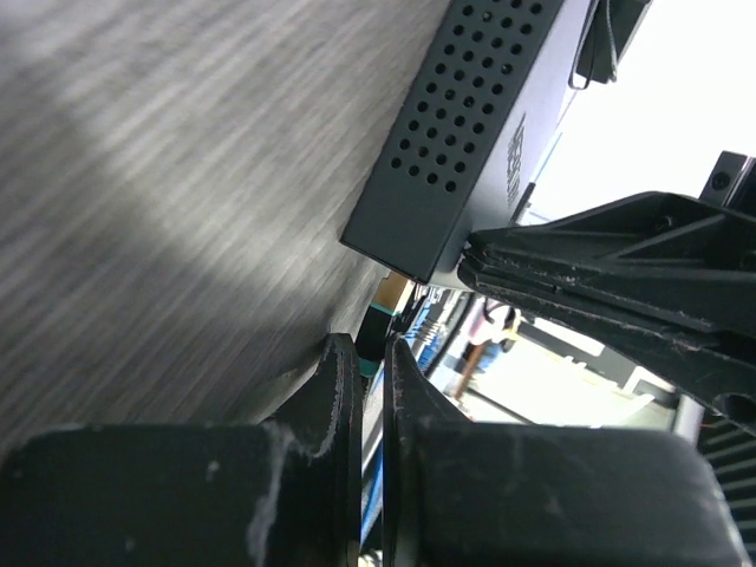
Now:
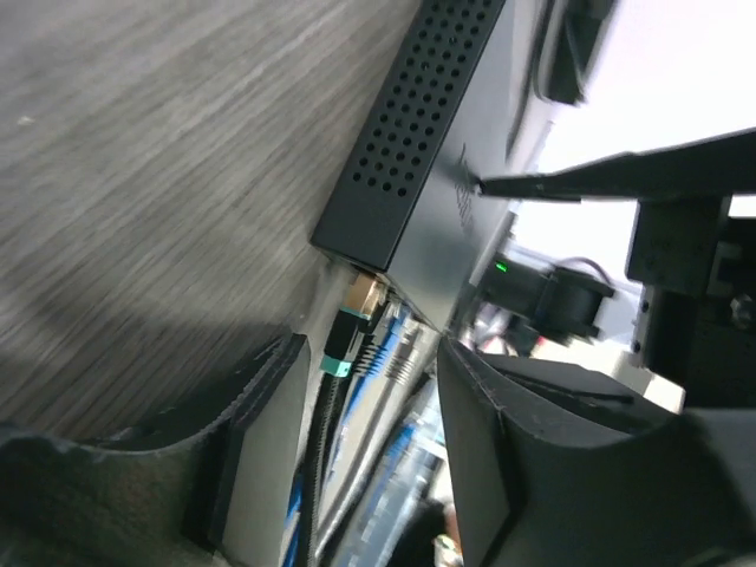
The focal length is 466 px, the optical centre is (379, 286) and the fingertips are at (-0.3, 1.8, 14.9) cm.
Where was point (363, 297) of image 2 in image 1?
[396, 296]
